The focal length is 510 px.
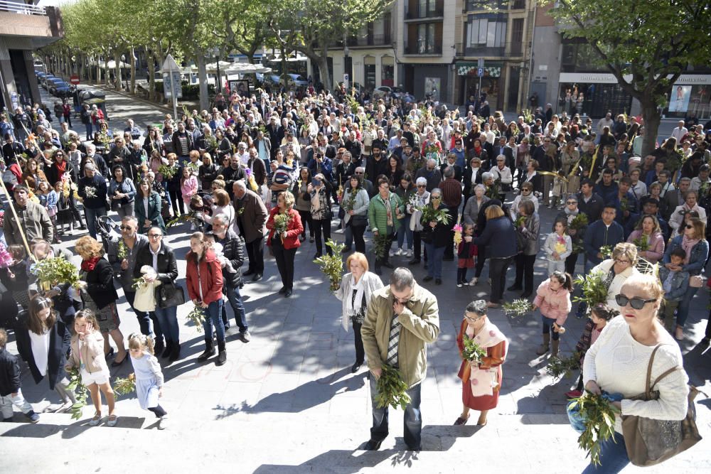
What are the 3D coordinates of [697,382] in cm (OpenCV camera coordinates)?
(382, 163, 567)

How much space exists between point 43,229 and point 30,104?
79.6ft

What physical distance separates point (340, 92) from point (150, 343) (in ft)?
87.8

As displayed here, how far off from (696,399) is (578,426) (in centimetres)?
311

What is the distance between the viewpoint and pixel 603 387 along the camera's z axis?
117 inches

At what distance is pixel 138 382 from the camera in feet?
15.7

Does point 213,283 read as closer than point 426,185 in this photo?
Yes

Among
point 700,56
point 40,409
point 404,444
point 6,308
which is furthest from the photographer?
point 700,56

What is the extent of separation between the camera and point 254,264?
28.5ft

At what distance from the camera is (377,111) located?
21.4m

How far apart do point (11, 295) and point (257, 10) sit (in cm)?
2686

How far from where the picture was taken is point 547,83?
105 feet

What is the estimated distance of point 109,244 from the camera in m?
6.45

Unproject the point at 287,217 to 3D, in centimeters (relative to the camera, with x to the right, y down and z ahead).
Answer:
(-102, -30, 765)

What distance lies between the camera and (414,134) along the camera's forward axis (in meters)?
14.3

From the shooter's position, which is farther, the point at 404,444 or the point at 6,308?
the point at 6,308

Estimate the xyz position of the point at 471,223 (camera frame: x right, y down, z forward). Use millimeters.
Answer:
(1826, -212, 7977)

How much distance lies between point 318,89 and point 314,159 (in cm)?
3070

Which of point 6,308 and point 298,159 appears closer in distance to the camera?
point 6,308

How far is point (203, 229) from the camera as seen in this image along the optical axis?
28.5 ft

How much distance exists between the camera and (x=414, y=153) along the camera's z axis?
11094mm

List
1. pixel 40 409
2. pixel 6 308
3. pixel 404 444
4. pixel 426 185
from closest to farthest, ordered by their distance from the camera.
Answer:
pixel 404 444 < pixel 40 409 < pixel 6 308 < pixel 426 185

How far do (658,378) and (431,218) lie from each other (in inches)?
209
